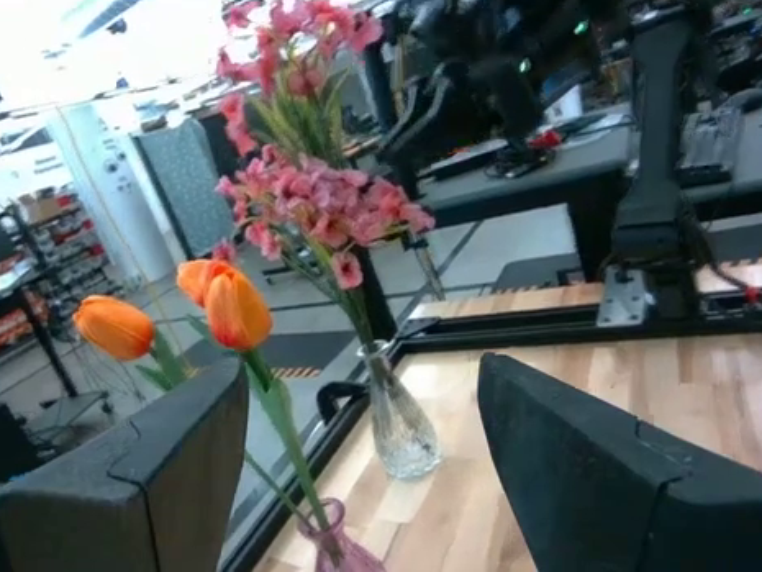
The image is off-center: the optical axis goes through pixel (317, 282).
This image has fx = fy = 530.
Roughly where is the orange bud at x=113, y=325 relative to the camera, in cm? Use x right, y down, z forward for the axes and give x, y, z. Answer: (-11.5, 2.5, 30.0)
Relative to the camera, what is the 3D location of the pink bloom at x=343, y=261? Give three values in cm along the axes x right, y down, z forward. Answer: (2.1, -1.7, 43.3)
